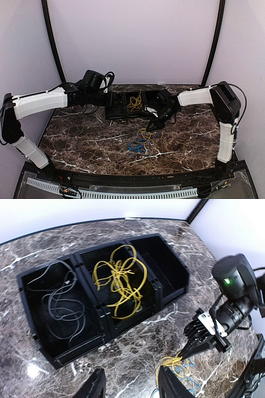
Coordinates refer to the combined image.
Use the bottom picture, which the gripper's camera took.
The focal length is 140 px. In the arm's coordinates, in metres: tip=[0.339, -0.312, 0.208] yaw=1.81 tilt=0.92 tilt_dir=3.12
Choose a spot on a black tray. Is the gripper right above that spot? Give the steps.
Black tray: pixel (78, 346)
Going straight down, the gripper lands at: (100, 368)
Offset right in the picture: about -0.044 m
Offset up in the picture: about 0.035 m
Picture right, in the arm's axes = (cos(yaw), sin(yaw)) = (cos(1.81), sin(1.81)) = (-0.237, 0.972)
Picture up, in the arm's axes = (-sin(yaw), cos(yaw)) = (-0.972, -0.237)
Move = offset right * picture right + offset up * picture up = -0.044 * (-0.237, 0.972) + 0.035 * (-0.972, -0.237) = (-0.024, -0.051) m
New position = tip + move = (0.339, -0.312) + (-0.024, -0.051) = (0.315, -0.363) m
Length of the move = sqrt((-0.024)^2 + (-0.051)^2) = 0.056 m
Lined up (within 0.02 m)? 0.056 >= 0.02, so no
